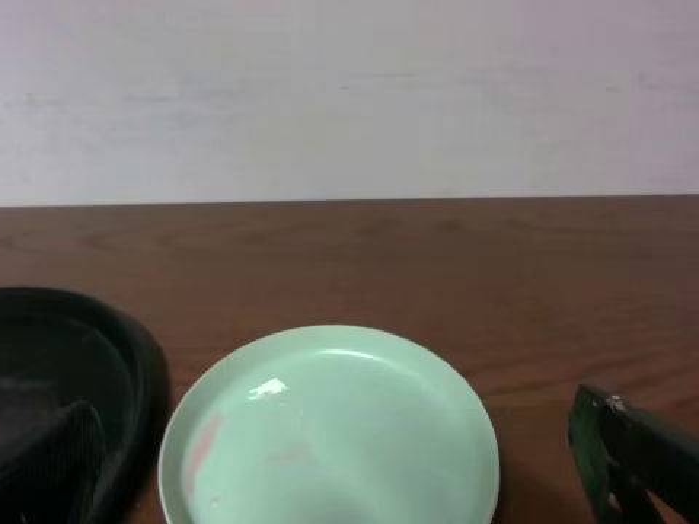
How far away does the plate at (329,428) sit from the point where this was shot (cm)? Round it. ~29 centimetres
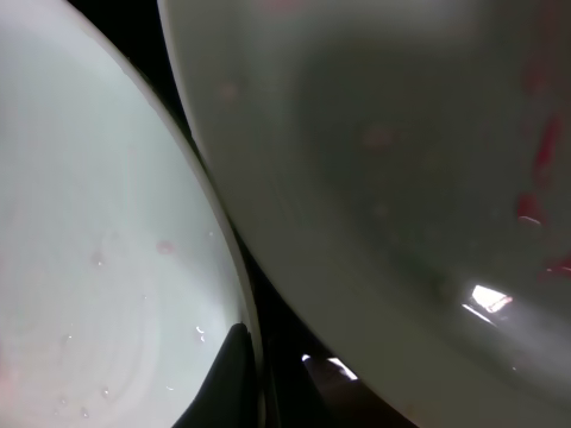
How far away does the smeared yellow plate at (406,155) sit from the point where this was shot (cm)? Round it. ~8 centimetres
